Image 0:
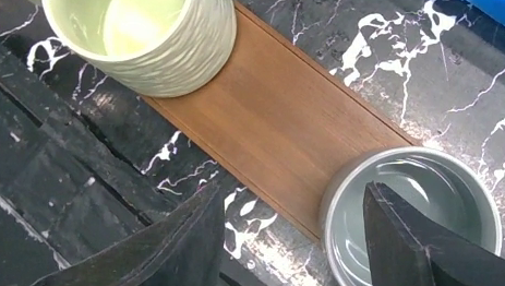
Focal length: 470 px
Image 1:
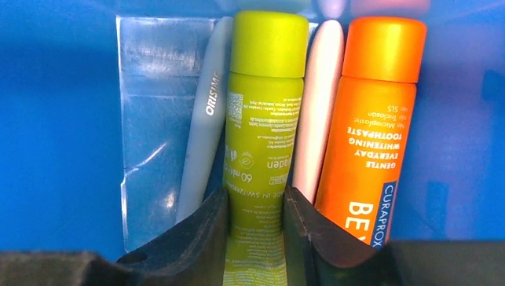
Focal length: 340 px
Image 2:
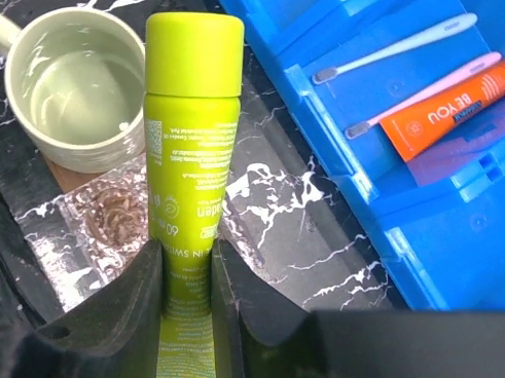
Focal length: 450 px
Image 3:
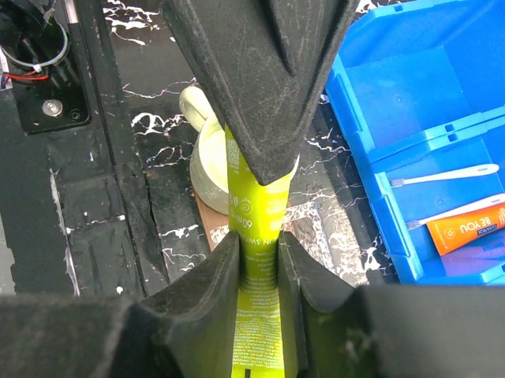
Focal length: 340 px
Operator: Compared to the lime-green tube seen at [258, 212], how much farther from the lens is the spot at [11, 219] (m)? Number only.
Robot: 0.231
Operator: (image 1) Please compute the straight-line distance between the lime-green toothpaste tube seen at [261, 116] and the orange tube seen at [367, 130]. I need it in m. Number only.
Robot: 0.041
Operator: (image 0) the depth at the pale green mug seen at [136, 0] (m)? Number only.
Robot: 0.358
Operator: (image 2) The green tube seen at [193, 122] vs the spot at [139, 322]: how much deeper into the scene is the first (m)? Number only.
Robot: 0.036
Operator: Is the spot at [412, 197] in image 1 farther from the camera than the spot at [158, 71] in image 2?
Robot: yes
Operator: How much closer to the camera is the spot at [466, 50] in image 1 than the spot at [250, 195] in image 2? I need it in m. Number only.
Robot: 0.298
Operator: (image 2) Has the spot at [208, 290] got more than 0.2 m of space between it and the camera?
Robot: no
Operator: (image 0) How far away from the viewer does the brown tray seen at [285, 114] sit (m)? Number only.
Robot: 0.340
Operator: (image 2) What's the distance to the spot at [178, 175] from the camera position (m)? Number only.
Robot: 0.124
